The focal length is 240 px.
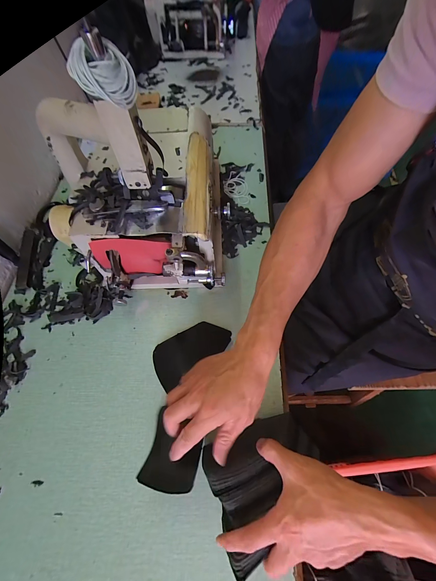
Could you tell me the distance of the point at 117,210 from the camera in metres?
0.389

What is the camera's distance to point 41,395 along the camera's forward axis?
16.42 inches

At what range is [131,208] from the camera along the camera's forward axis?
388mm

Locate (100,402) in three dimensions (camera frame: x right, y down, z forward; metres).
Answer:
(-0.195, 0.186, 0.405)

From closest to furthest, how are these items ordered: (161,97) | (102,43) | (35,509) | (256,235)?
(102,43)
(35,509)
(256,235)
(161,97)

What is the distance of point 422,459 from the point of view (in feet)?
2.364

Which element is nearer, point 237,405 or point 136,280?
point 237,405

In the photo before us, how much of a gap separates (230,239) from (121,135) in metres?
0.300

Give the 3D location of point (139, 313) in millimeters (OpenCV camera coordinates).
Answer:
(-154, 45, 478)

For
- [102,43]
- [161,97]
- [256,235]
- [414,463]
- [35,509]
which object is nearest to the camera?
[102,43]

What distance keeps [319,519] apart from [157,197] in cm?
44.3

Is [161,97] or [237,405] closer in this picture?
[237,405]

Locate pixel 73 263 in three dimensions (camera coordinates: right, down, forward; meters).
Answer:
(-0.321, -0.060, 0.542)

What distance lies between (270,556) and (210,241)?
392 millimetres

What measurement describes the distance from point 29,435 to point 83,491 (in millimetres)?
126

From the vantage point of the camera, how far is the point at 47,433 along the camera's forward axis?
38.9 centimetres

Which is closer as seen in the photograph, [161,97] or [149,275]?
[149,275]

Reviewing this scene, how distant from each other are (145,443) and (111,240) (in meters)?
0.319

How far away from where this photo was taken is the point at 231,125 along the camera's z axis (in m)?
0.800

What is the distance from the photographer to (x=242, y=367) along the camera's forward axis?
0.286 meters

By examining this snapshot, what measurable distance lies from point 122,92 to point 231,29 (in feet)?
4.410

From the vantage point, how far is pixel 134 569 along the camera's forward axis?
0.314 m

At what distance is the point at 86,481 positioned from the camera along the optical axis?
0.358 m
